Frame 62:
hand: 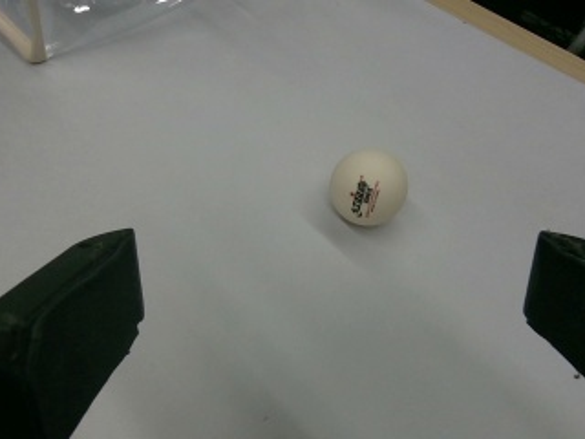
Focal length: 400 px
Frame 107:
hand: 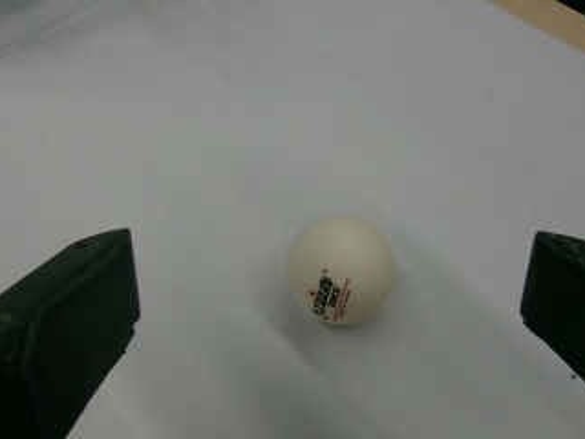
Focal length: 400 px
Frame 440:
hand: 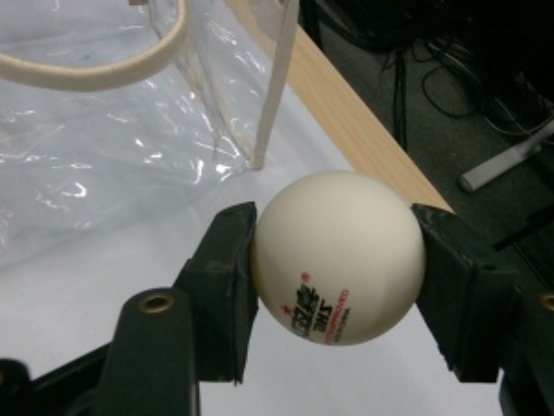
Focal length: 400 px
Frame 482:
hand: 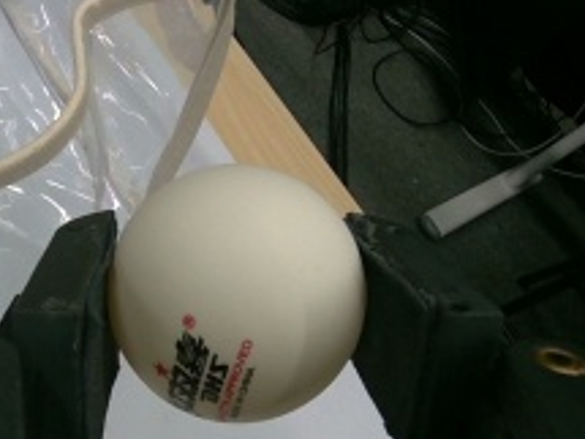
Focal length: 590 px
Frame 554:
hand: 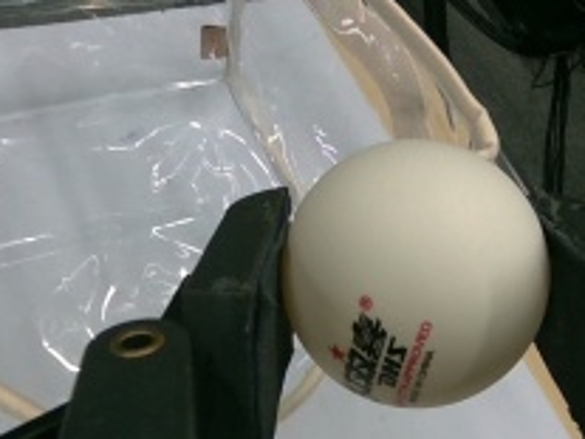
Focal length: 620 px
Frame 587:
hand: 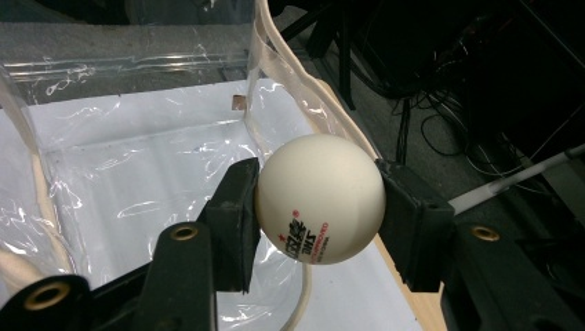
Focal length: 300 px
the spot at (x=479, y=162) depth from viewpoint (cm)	155
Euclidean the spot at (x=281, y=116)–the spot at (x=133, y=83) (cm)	21
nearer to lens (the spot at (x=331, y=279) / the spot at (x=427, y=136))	spot at (x=331, y=279)
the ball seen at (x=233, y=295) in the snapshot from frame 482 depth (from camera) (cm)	8
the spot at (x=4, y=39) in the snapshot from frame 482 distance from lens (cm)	38
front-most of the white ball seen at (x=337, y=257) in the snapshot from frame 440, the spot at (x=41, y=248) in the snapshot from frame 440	white ball seen at (x=337, y=257) in the snapshot from frame 440
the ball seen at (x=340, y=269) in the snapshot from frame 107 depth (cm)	13
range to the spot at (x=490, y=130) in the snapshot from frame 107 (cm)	22
